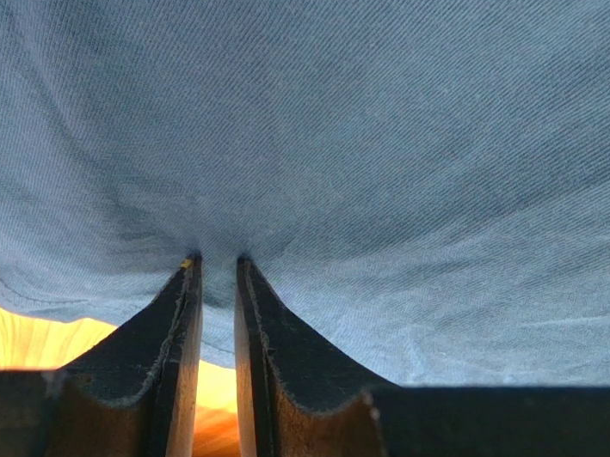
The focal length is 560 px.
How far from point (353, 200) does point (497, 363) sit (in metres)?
0.09

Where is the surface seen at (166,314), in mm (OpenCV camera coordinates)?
(-26, 16, 100)

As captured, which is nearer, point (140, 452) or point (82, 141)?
point (140, 452)

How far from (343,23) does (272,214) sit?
0.05 meters

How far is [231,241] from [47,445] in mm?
115

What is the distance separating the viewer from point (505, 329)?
0.538 feet

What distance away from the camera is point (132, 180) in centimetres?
12.7

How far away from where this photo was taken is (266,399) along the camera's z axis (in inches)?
2.49

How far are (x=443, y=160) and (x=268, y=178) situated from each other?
0.04m

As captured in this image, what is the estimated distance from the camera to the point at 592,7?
91 mm

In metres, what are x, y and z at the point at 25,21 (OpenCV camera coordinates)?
(-0.051, -0.038, 0.094)

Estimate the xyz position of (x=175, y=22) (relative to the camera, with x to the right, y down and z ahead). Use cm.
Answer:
(-2.3, -3.6, 9.3)

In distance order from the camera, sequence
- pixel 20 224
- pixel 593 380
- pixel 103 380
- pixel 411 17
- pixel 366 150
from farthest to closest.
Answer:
1. pixel 593 380
2. pixel 20 224
3. pixel 366 150
4. pixel 411 17
5. pixel 103 380

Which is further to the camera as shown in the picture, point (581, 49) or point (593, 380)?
point (593, 380)

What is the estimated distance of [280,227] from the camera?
0.14 metres

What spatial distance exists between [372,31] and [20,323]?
0.17 metres

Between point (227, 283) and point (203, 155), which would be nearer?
point (203, 155)

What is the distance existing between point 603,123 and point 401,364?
0.11 m

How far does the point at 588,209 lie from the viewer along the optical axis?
124 millimetres

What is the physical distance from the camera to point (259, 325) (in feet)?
0.32

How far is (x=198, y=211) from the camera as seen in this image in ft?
0.45

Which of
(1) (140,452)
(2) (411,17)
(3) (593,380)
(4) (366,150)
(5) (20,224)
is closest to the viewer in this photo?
(1) (140,452)

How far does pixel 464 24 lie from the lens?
0.307ft
